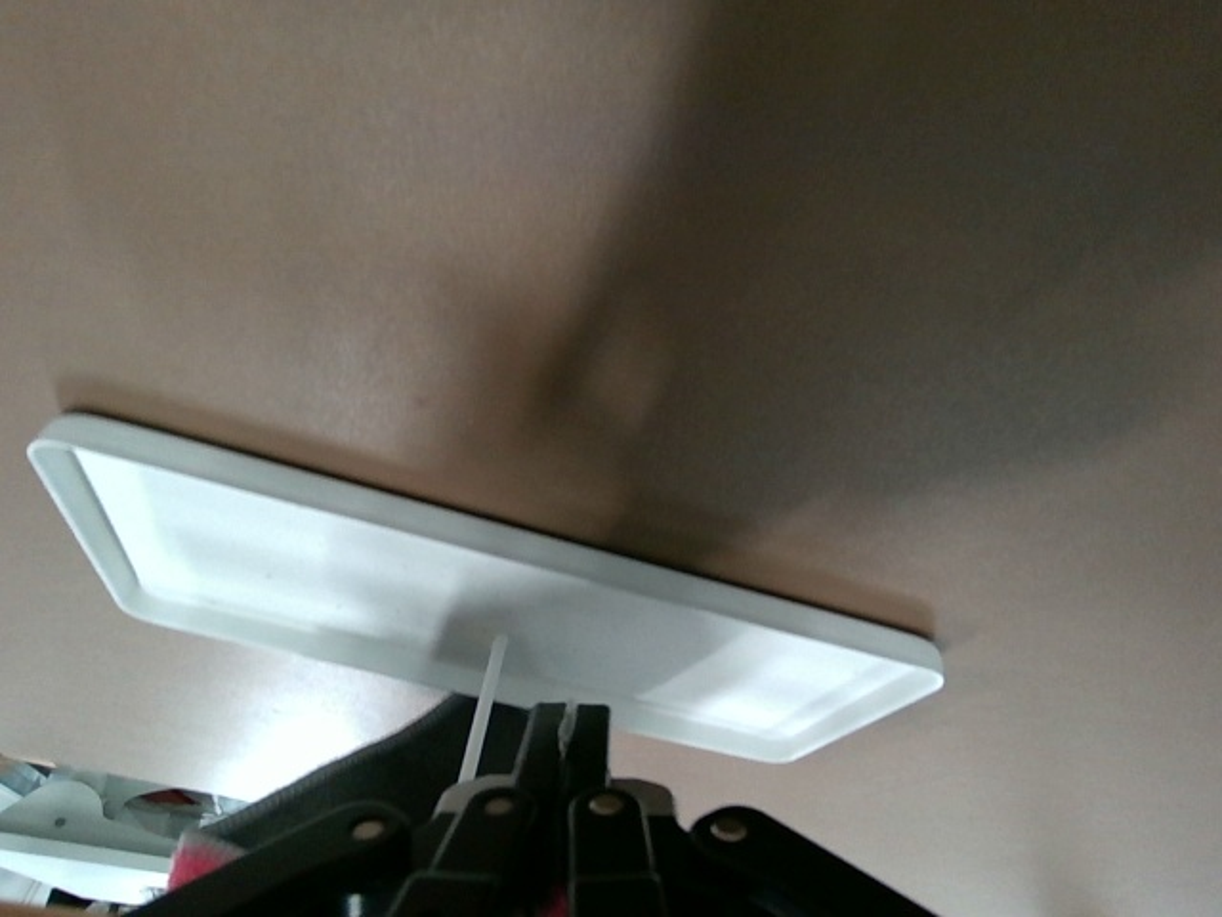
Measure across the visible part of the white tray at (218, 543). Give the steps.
Physical size ≈ 23.8 cm
Opposite edges: (57, 502), (883, 714)
Size in the image = √((883 − 57)² + (714 − 502)²) = 853 px
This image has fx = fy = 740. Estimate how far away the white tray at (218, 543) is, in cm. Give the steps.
Depth = focal length × physical size / size in the image = 740 × 23.8 / 853 = 20.6 cm
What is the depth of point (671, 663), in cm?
23.4
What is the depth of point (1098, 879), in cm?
40.9
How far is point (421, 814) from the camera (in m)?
0.21
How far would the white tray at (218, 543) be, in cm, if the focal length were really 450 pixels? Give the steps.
Depth = focal length × physical size / size in the image = 450 × 23.8 / 853 = 12.6 cm
